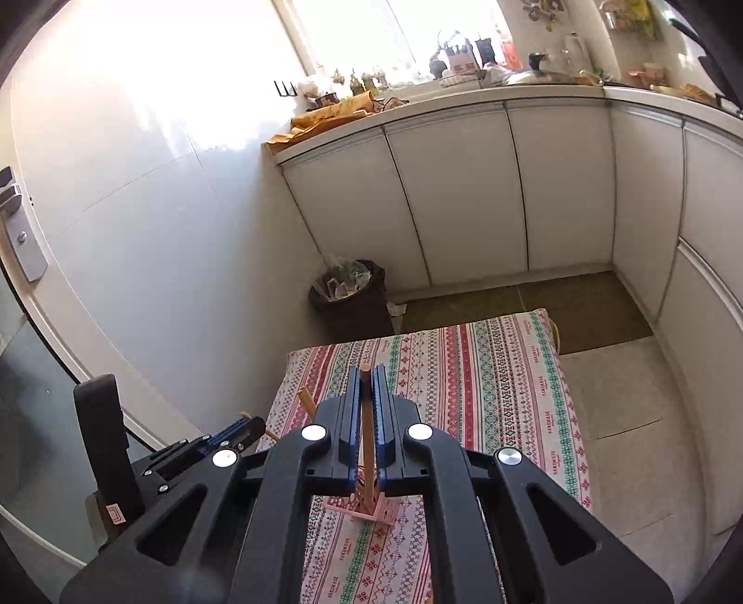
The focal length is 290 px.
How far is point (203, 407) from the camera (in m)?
0.533
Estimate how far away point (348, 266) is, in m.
1.071
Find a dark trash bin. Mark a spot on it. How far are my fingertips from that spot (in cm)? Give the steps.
Where the fingertips would meet: at (368, 387), depth ≈ 12.9 cm
Dark trash bin: at (360, 315), depth ≈ 95.6 cm
Ahead = object depth − fingertip depth = 95.6 − 12.9 = 82.7 cm
Right of the fingertips ≈ -2.3 cm
Down from the fingertips ≈ -1.1 cm
Total distance = √(ahead² + right² + down²) = √(82.7² + (-2.3)² + (-1.1)²) = 82.7 cm
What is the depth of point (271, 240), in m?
0.855
